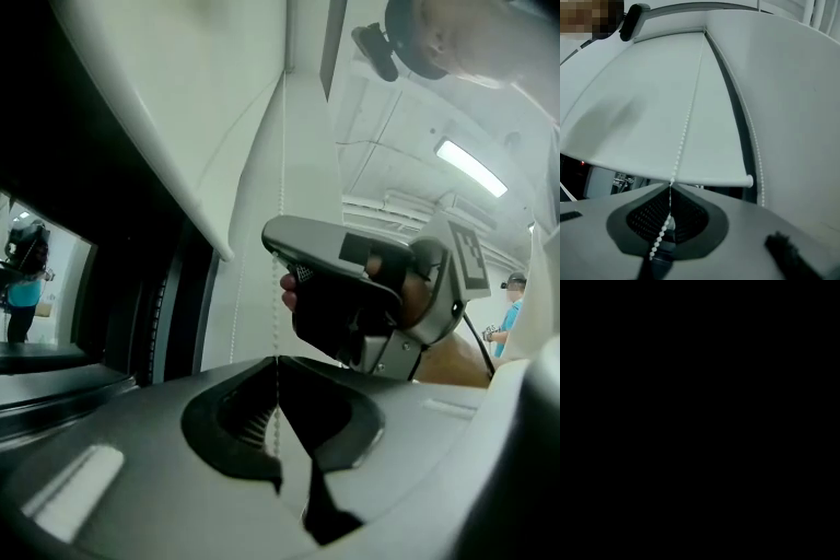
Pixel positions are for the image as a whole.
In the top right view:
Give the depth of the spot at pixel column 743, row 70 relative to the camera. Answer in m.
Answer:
approx. 0.249 m
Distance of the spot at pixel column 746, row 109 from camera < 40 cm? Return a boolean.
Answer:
true
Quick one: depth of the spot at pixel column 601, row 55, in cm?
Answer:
approx. 33.1 cm
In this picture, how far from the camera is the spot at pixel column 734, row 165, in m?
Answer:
approx. 0.190 m
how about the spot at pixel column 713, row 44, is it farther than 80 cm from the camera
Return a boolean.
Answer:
false
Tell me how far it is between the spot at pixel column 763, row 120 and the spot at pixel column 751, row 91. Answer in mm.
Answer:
approx. 82 mm
